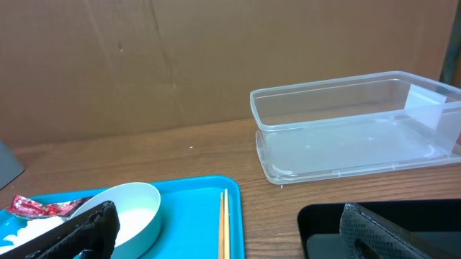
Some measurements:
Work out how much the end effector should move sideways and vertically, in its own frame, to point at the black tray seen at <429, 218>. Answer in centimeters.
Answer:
22.1 centimeters to the right and 12.5 centimeters down
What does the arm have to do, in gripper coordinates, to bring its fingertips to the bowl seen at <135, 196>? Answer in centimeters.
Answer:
14.4 centimeters to the left, 17.2 centimeters down and 20.8 centimeters forward
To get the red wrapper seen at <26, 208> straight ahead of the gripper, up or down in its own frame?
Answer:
down
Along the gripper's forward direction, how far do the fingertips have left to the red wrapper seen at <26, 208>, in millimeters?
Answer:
around 207 millimeters
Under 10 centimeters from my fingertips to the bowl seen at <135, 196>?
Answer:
no
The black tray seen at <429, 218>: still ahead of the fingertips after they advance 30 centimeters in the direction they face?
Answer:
no
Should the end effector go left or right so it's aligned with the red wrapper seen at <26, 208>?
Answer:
left
